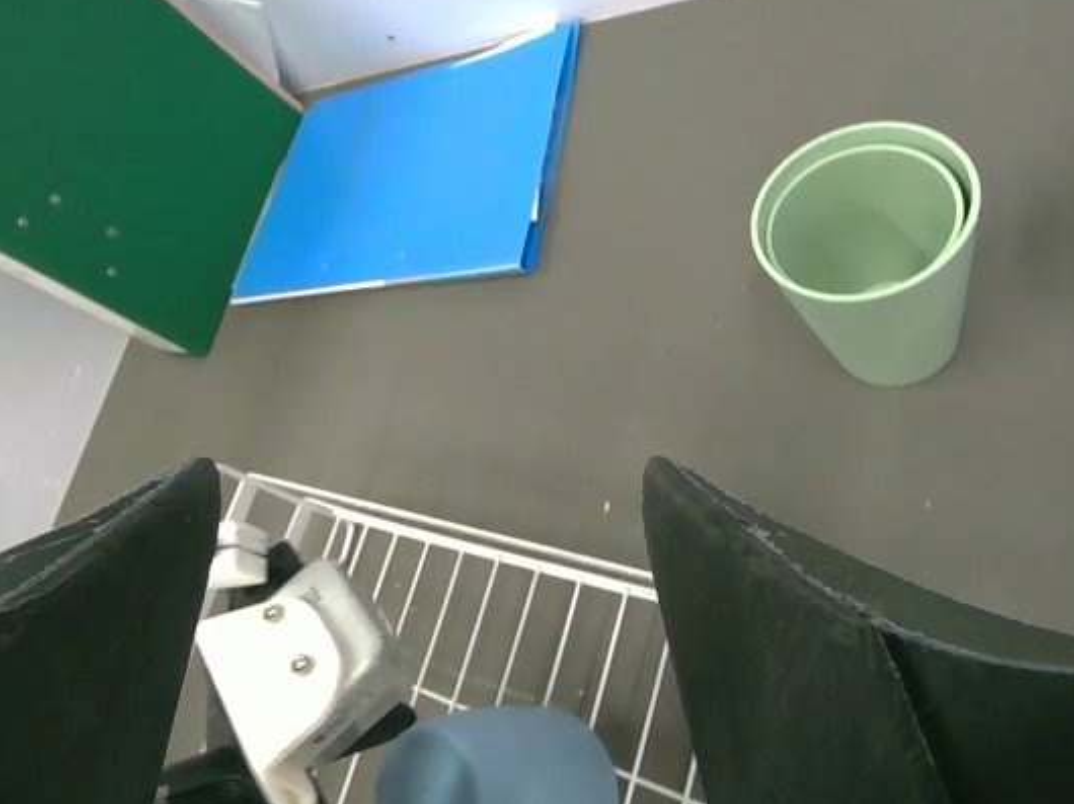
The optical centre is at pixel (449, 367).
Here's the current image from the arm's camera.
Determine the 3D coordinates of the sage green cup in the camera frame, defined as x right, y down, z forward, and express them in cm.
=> 20.5, -7.4, 38.8
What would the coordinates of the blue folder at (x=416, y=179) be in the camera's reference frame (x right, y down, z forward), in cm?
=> -2.9, -16.2, 68.3
